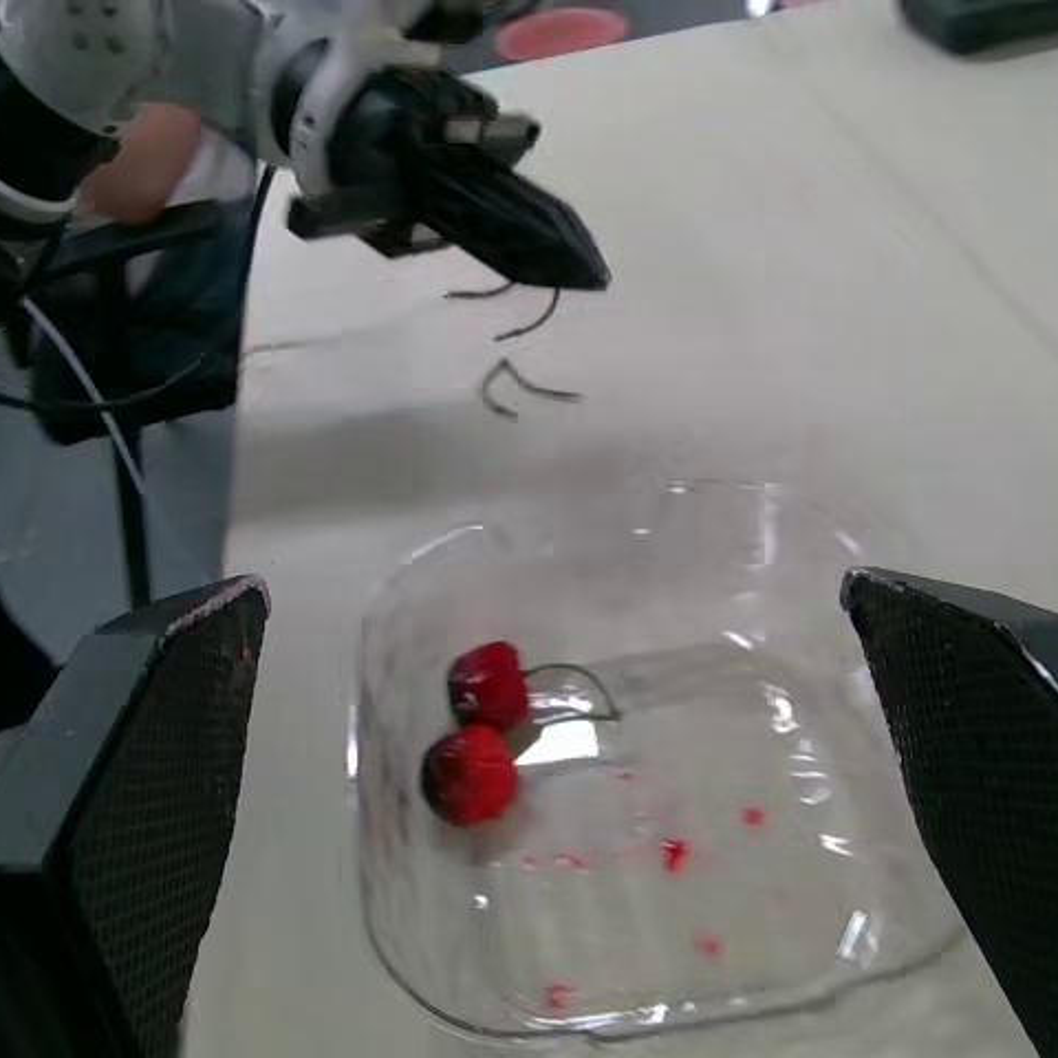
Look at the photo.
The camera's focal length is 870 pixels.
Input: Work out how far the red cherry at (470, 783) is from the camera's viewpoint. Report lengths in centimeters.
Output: 28.4 cm or so.
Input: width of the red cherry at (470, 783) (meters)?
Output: About 0.031 m.
